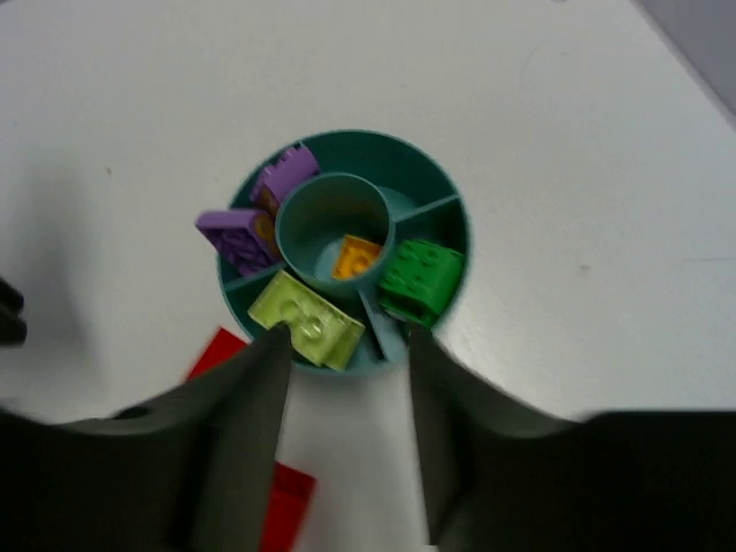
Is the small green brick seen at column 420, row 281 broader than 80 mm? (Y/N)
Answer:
N
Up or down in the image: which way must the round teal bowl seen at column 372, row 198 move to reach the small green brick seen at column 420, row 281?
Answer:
Down
